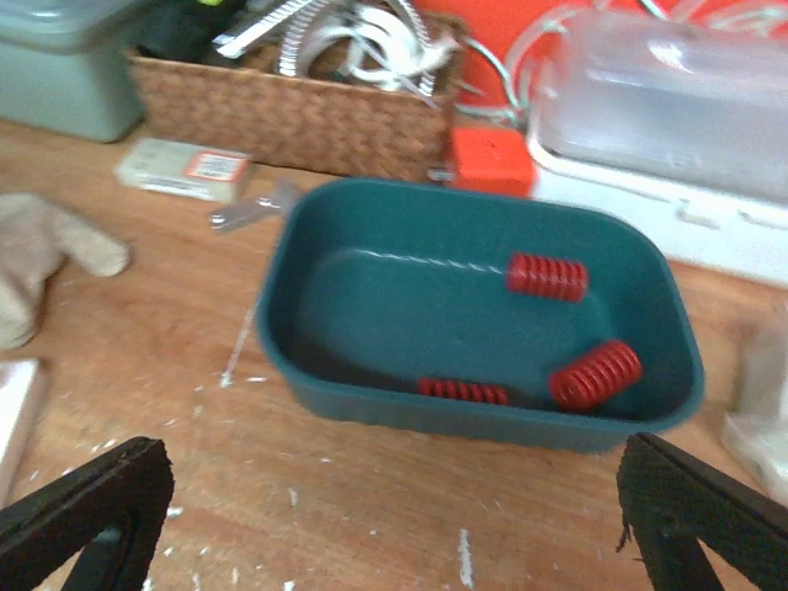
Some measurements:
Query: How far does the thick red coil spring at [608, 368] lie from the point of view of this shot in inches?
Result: 11.5
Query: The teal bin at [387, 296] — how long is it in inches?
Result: 9.5
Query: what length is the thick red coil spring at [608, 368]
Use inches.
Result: 2.3
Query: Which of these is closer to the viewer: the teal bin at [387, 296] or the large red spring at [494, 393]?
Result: large red spring
